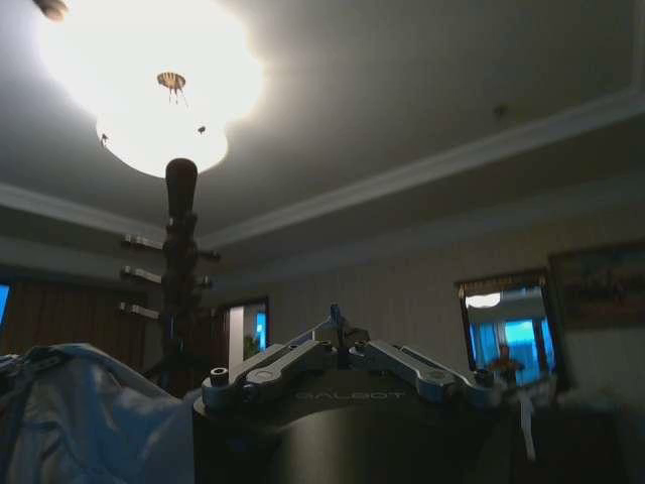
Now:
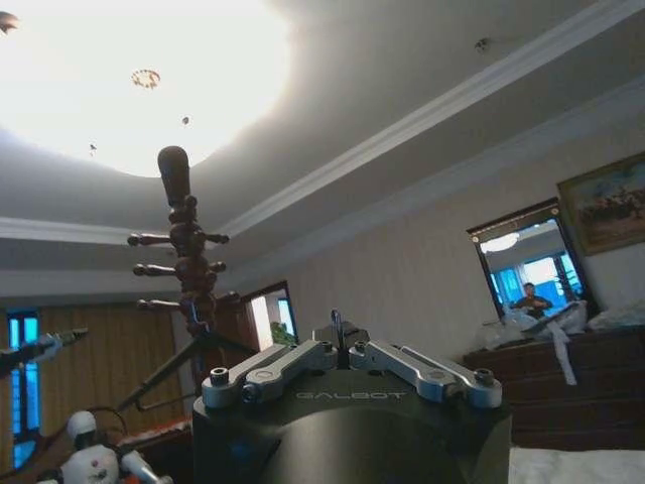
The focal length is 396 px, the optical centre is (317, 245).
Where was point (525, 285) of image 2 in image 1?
[501, 346]
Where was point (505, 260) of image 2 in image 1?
[486, 317]
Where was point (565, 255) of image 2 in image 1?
[545, 323]
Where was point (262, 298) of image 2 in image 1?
[241, 310]
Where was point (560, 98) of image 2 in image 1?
[564, 174]
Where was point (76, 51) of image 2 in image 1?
[108, 43]
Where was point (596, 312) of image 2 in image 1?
[565, 387]
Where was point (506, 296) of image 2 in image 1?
[481, 353]
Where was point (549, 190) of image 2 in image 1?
[540, 259]
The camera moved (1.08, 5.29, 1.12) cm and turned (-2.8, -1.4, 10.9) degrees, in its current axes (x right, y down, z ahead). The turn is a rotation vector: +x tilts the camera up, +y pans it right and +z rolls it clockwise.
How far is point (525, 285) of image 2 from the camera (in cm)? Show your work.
Match in image 1: (501, 346)
Lens distortion: small
Without the rotation = (501, 346) rotated by (2.8, 1.4, -10.9) degrees = (525, 289)
Parallax in y = 289 - 285 = 4 px, too small to triangulate
Depth ≈ 323.1 cm
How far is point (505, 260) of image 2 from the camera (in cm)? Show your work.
Match in image 1: (486, 317)
Lens distortion: small
Without the rotation = (486, 317) rotated by (2.8, 1.4, -10.9) degrees = (505, 264)
Parallax in y = 264 - 260 = 4 px, too small to triangulate
Depth ≈ 333.8 cm
